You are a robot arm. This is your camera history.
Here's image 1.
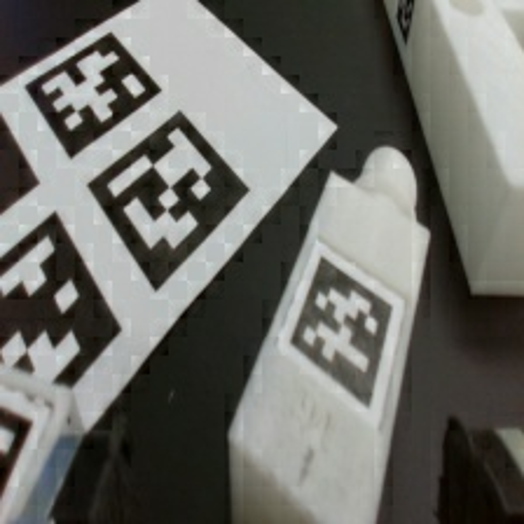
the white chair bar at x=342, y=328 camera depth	92 millimetres
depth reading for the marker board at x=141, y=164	163 millimetres
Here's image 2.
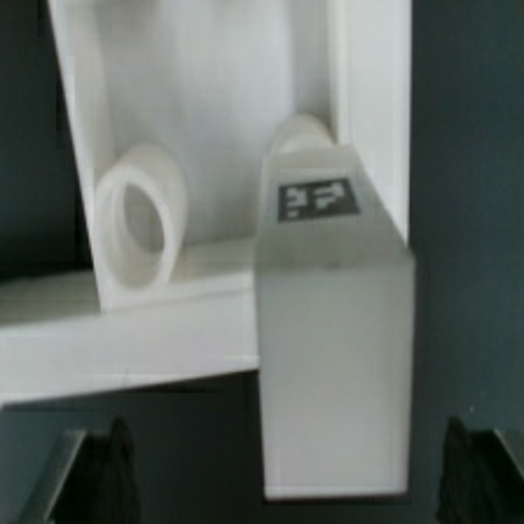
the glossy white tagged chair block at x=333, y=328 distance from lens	74 millimetres
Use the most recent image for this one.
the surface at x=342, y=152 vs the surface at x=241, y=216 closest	the surface at x=342, y=152
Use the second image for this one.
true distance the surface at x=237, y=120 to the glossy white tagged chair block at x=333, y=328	101 millimetres
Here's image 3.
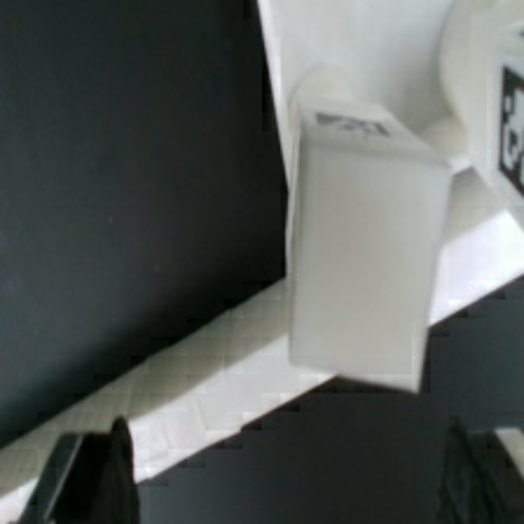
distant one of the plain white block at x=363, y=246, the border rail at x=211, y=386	the border rail
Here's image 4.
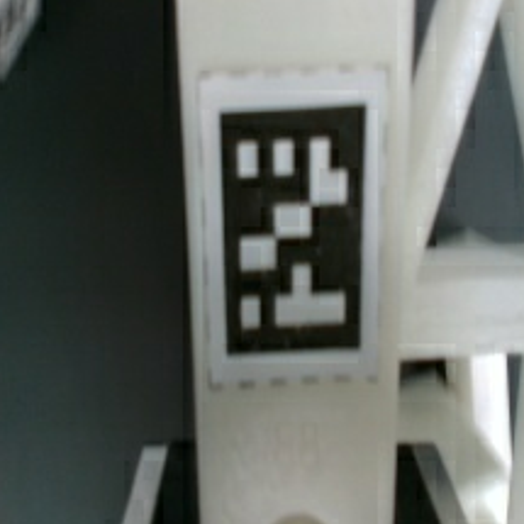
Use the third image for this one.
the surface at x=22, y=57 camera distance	166 millimetres
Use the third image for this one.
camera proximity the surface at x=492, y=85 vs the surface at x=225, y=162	the surface at x=492, y=85
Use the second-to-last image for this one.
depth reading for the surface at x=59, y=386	212 millimetres
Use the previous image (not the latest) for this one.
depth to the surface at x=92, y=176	180 millimetres
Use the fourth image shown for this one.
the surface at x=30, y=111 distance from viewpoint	207 millimetres
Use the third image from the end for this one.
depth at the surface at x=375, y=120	135 millimetres
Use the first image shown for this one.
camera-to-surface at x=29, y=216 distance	147 millimetres
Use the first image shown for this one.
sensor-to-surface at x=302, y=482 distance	75 millimetres
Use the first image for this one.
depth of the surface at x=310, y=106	188 millimetres
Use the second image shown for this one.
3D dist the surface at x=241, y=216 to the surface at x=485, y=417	139 millimetres
